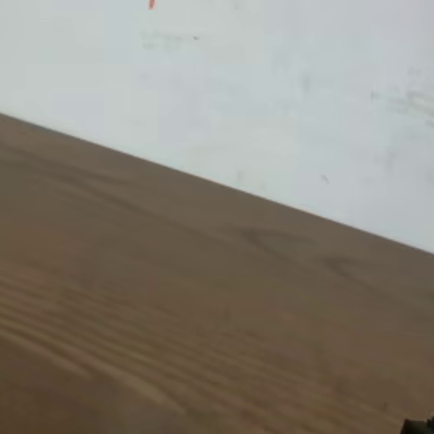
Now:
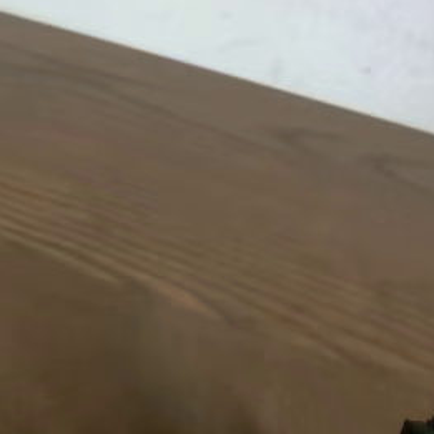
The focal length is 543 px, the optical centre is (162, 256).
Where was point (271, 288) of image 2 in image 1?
[233, 382]
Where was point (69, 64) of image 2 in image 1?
[47, 160]
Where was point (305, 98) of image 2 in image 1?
[266, 201]
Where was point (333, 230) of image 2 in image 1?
[292, 327]
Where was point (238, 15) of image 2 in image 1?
[206, 125]
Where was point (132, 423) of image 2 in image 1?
out of view
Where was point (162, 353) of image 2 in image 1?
out of view
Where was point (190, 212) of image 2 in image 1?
[157, 305]
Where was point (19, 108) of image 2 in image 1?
out of view
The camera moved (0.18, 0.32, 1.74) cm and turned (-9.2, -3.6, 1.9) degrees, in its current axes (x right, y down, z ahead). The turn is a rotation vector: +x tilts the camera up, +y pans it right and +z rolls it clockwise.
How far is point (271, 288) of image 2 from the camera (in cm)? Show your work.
Same point in image 1: (233, 382)
Lens distortion: small
Without the rotation = (233, 382) rotated by (9.2, 3.6, -1.9) degrees = (269, 291)
Shift in y = 291 - 288 = 3 px, too small to triangulate
Depth by eye ~ 34.1 cm
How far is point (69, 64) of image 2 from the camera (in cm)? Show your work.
Same point in image 1: (47, 160)
Lens distortion: small
Without the rotation = (47, 160) rotated by (9.2, 3.6, -1.9) degrees = (74, 72)
Shift in y = 72 - 64 = 8 px, too small to triangulate
Depth by eye ~ 53.8 cm
